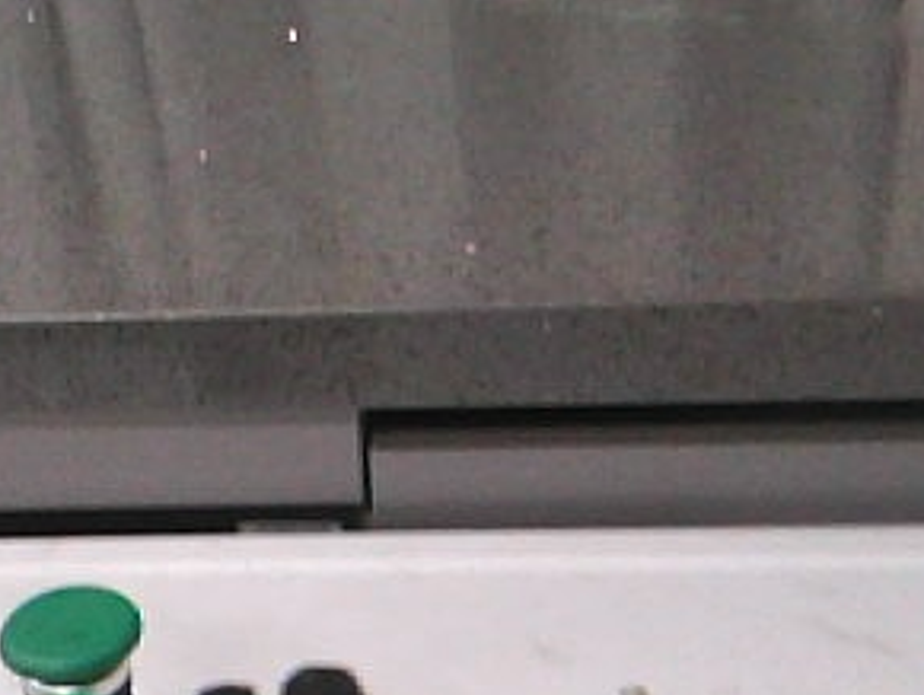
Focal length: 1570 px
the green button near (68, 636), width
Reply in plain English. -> Around 3.6 cm across.
